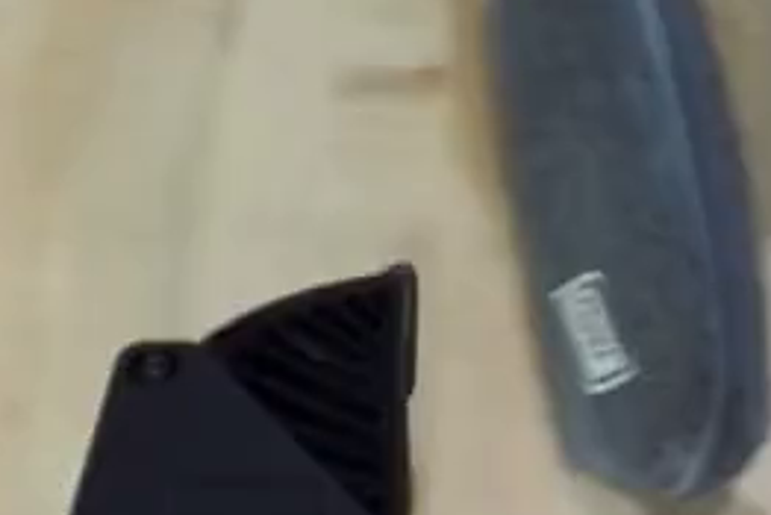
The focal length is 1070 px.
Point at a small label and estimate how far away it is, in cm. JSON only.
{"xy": [601, 354], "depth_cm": 34.7}
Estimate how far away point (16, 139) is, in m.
0.422
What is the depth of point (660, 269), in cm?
31.7
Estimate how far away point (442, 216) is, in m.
0.417
